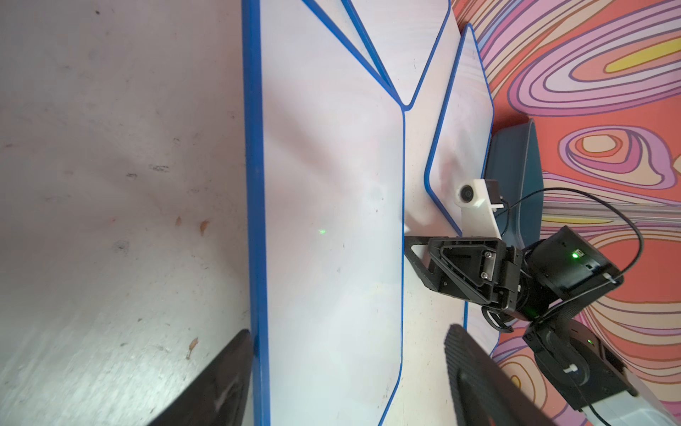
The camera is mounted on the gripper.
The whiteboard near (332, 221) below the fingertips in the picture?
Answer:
No.
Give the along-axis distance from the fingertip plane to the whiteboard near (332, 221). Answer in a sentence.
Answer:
The axial distance from the jaws to the whiteboard near (332, 221) is 11.4cm.
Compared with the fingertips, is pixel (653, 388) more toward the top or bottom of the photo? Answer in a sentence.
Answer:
Pixel (653, 388) is closer to the bottom edge than the fingertips.
